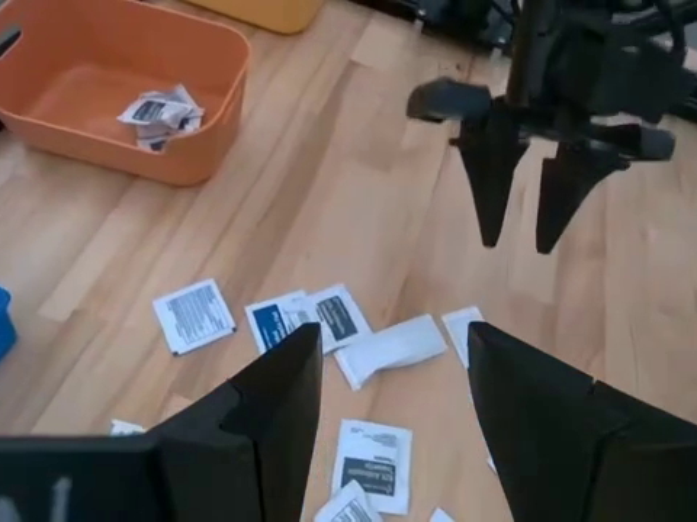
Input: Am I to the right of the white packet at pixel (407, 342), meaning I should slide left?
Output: Nope.
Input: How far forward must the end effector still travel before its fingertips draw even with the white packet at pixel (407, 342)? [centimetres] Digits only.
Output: 23.5
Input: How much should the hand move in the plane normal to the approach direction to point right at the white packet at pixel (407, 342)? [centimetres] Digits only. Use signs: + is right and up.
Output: 3.0, -13.1
